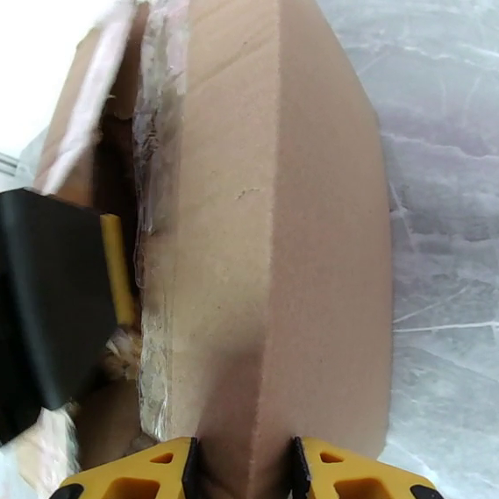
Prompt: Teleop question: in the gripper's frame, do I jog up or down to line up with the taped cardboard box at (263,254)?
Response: up

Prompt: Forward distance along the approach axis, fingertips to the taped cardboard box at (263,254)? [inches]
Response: 0.6

